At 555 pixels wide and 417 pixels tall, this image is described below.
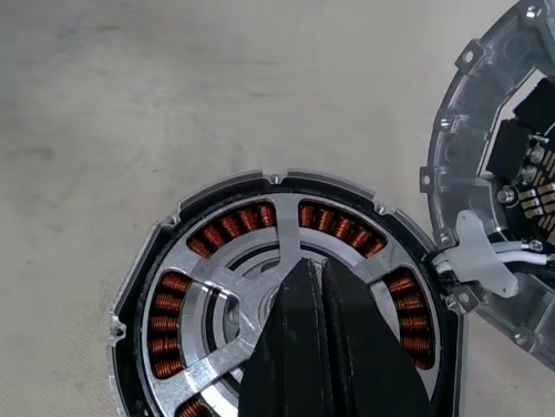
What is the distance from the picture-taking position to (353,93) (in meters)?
0.194

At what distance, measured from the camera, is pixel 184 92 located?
0.188m

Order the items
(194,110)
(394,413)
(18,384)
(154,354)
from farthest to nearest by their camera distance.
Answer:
(194,110)
(18,384)
(154,354)
(394,413)

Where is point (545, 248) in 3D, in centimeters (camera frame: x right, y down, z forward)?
(6.3, 1.0, 10.3)

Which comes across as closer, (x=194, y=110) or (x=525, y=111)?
(x=525, y=111)

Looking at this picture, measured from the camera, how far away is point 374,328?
7.5cm

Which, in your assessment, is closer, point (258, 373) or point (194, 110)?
point (258, 373)

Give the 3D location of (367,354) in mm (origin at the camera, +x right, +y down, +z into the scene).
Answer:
(14, 23, 70)

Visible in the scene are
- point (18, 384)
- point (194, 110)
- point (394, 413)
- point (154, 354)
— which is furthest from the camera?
point (194, 110)

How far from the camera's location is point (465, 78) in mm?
111

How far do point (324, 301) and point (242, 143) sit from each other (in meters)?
0.100

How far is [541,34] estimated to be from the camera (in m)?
0.096

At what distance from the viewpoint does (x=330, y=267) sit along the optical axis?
95 millimetres

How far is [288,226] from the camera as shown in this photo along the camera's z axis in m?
0.111

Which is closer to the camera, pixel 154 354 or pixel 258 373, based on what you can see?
pixel 258 373

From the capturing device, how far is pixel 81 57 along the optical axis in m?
0.195

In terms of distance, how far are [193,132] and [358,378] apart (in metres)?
0.132

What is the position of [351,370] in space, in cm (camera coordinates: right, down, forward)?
(1.1, 2.5, 6.7)

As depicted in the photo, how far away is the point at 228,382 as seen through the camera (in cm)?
9.4

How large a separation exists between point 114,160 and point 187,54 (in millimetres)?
68

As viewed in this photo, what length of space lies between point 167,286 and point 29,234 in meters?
0.074

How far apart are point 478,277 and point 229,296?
0.206ft

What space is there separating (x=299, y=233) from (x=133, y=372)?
51mm
